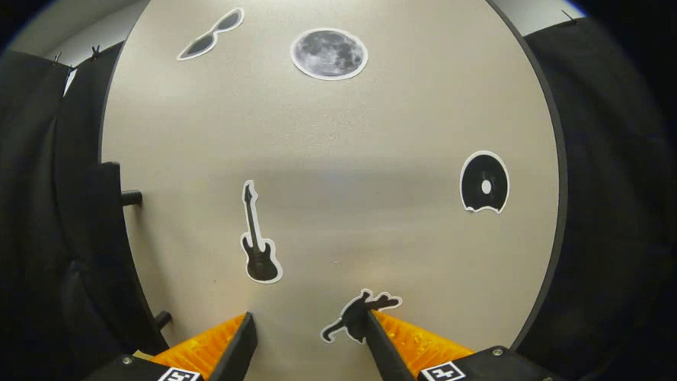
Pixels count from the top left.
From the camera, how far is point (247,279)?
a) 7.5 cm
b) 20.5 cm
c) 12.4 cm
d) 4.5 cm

c)

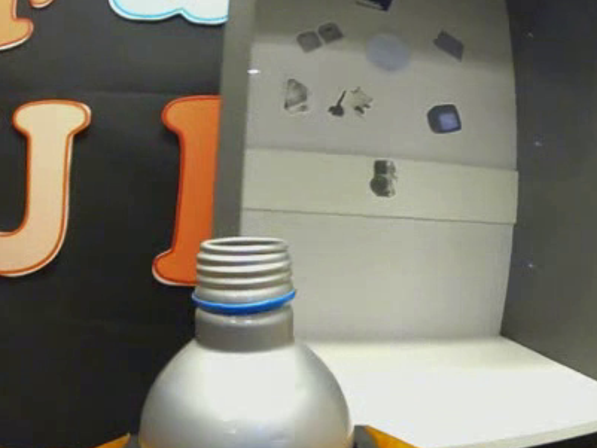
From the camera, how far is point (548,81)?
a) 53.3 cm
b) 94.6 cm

a)

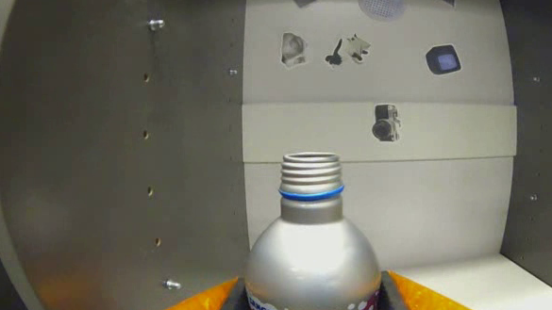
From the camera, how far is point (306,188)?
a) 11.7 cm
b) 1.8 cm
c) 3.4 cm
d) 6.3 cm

a)

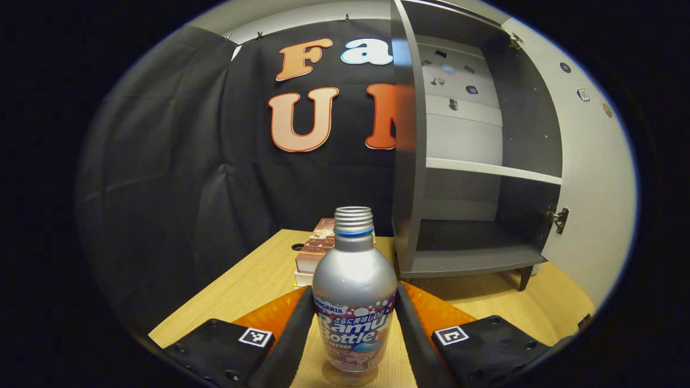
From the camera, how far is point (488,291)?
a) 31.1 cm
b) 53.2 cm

a)

